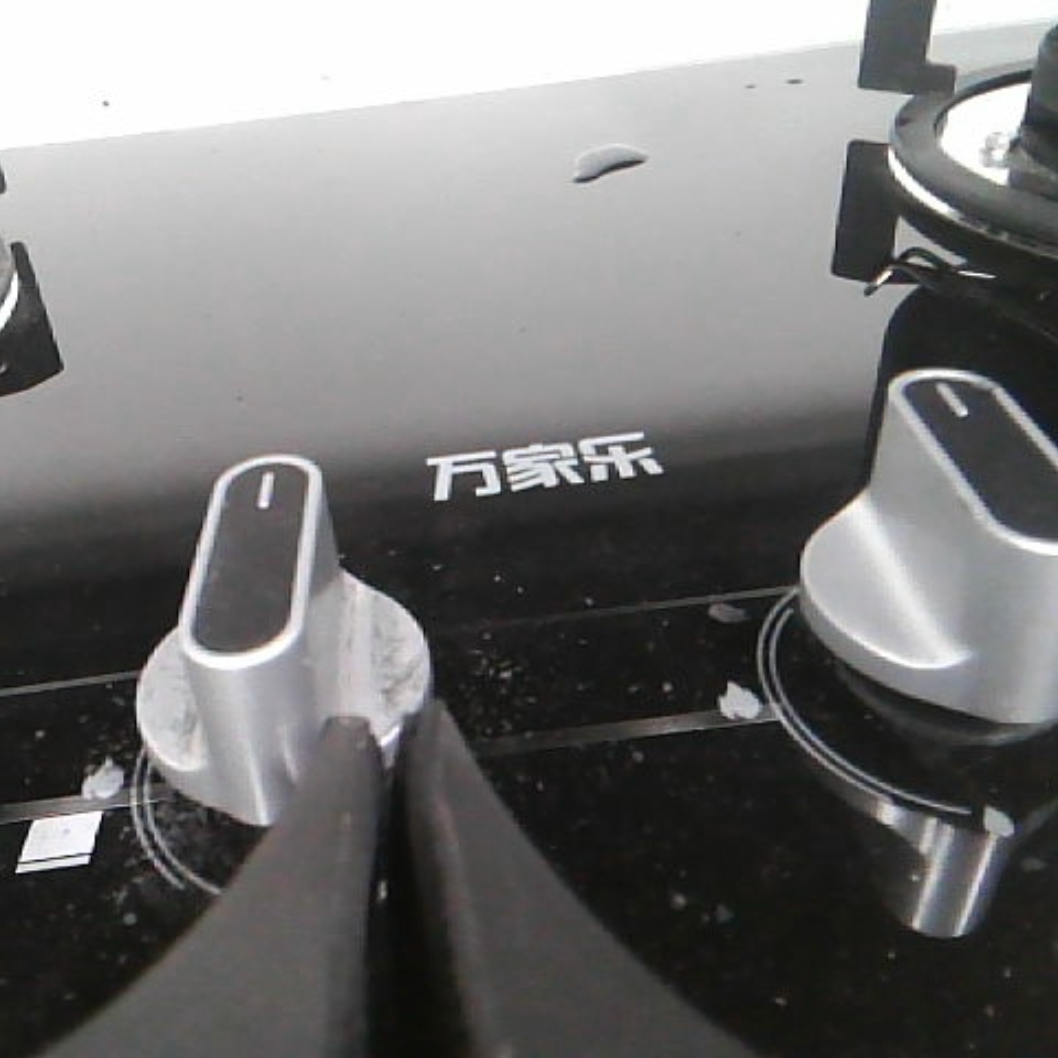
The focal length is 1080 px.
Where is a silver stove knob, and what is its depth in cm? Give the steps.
Location: (948, 583)
Endpoints: (908, 695), (1044, 438)
Apparent size = sqrt((1044 - 908)**2 + (695 - 438)**2) = 291 px
True size ~ 3.8 cm
Distance from the camera = focal length * true size / apparent size = 1080 * 3.8 / 291 = 14.1 cm
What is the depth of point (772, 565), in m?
0.190
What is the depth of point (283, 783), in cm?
13.6
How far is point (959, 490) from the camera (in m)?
0.137
